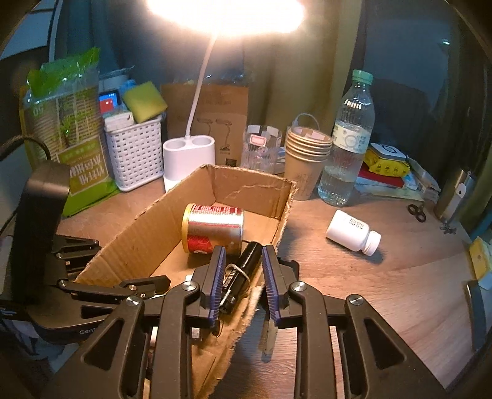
- To bring the red can at <215, 229> horizontally closer to the white pill bottle at <353, 233>, is moving it rightward in the image the wrong way?
- no
- If the arm swaps the places of the white pill bottle at <353, 233> and the red can at <215, 229>, which way does the red can at <215, 229> travel in the image, right or left?
- right
- If you cut out the worktop at <384, 276> and the black flashlight at <246, 267> and pasted them in a row reversing their left-to-right order, which would be leftmost, the black flashlight at <246, 267> or the worktop at <384, 276>?
- the worktop
- If the worktop at <384, 276> were slid straight toward the black flashlight at <246, 267>, would it move left or right across the image?
- left
